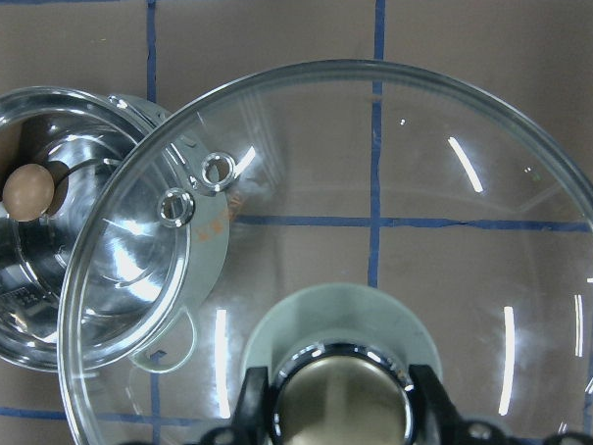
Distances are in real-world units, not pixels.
Question: Find the distance between the spot at 284,336 and the spot at 249,70. Answer in a sentence.
Answer: My estimate is 38.0 cm.

Question: How much distance separates the camera from the spot at 451,166? Tell me briefly.
Answer: 44.9 cm or so.

Question: From the camera's point of view, which is nearer: the spot at 284,336 or the spot at 85,359? Answer in a sentence.
Answer: The closer one is the spot at 284,336.

Question: i need the depth for the spot at 298,348
Answer in a sentence.
Answer: It's 14.7 cm away.

